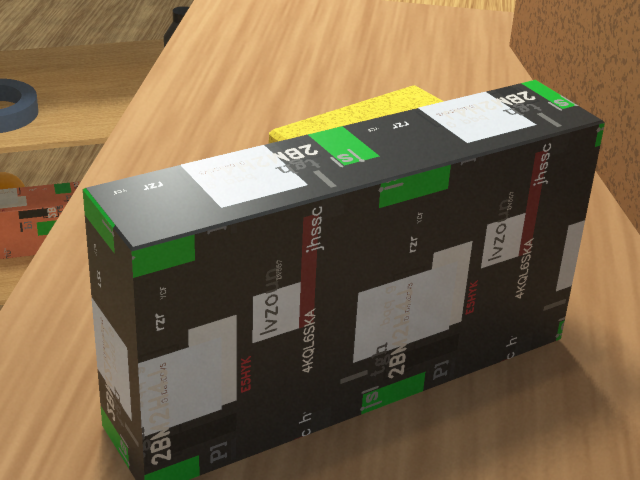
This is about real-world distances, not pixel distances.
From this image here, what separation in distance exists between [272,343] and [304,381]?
0.024 m

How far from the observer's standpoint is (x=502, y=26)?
0.687 meters

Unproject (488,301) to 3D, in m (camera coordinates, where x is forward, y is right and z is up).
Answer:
(0.394, 0.059, -0.021)

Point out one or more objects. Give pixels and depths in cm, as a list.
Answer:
- box (332, 273): 34.7 cm

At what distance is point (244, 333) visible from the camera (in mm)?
340

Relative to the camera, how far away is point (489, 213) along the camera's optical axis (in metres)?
0.371

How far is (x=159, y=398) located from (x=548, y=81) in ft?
1.116

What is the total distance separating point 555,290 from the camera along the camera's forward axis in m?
0.412

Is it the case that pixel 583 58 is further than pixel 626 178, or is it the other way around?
pixel 583 58

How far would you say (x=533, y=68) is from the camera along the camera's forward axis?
24.51 inches

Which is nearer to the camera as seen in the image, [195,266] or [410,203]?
[195,266]

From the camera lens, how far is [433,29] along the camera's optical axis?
67.8 cm

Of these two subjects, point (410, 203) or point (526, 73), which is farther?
point (526, 73)

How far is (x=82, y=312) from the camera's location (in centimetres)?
43.2

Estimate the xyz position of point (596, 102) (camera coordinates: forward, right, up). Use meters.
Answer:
(0.537, 0.131, 0.065)

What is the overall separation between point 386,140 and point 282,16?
34.4cm

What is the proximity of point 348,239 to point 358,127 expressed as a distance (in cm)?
4.3

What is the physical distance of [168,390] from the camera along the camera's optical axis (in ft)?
1.101
